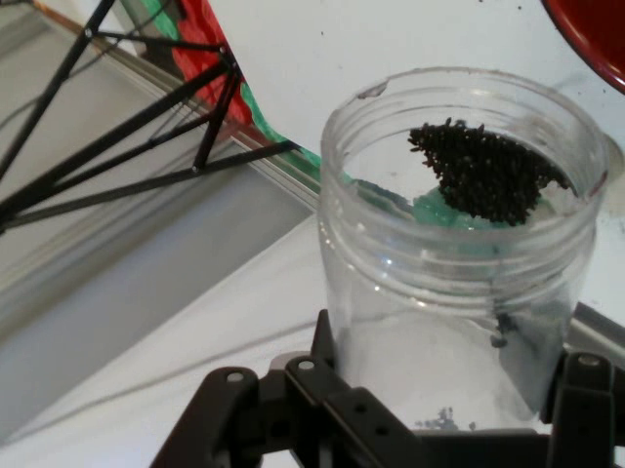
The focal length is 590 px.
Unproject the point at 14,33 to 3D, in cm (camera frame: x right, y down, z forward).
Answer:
(-141.6, -95.8, 283.2)

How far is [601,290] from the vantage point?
0.45 metres

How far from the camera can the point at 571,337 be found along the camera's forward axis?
1.986 ft

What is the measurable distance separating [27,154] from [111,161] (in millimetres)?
812

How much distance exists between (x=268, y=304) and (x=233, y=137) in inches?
16.64

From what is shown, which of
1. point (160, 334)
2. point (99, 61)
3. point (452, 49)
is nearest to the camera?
point (452, 49)

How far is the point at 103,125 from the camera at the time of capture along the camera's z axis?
5.449 feet

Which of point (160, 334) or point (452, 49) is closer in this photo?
point (452, 49)

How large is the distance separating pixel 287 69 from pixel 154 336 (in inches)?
19.24

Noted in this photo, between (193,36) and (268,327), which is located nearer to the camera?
(268,327)

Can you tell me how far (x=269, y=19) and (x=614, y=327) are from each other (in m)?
0.48

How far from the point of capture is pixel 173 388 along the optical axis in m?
0.85

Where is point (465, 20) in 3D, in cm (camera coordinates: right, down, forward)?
(10.0, -14.0, 39.1)

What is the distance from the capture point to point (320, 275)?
0.91 m

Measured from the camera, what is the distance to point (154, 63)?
1.62 metres

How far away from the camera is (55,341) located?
3.320 ft

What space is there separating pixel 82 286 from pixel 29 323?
107 mm

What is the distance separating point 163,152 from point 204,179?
0.481 feet

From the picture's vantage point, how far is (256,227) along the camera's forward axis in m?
1.06

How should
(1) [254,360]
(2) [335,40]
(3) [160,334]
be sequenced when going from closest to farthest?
(2) [335,40], (1) [254,360], (3) [160,334]

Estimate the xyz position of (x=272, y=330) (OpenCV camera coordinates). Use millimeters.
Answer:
(-57, 141, 863)

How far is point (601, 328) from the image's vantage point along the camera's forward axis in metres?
0.60
